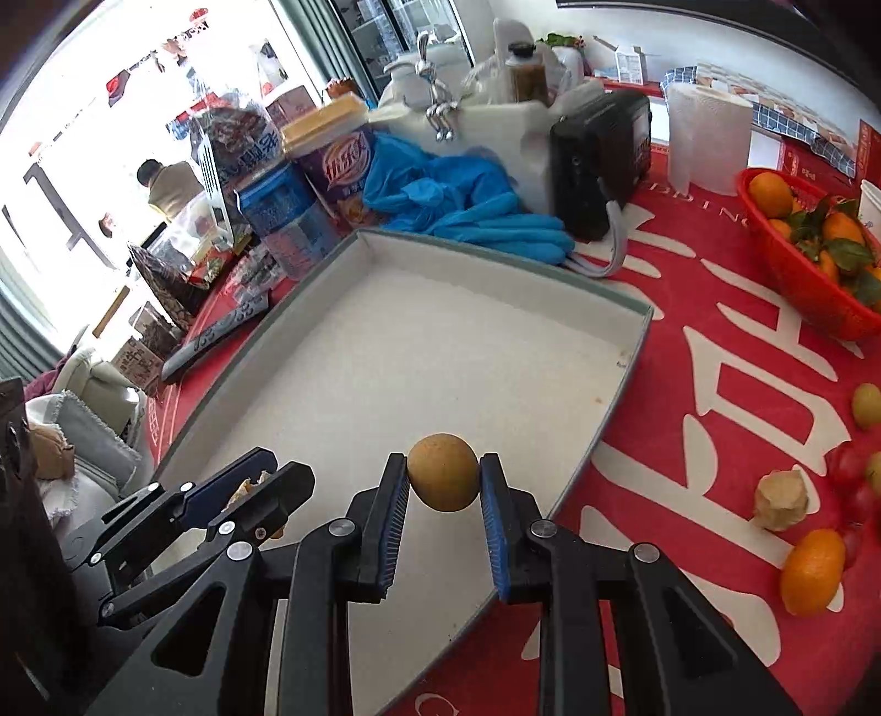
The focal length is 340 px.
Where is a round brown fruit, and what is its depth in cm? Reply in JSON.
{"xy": [444, 472], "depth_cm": 10.6}
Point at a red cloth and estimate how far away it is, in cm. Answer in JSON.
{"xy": [716, 342], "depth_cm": 13.9}
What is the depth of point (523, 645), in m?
0.10
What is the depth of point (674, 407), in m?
0.13
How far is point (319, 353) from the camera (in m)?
0.21
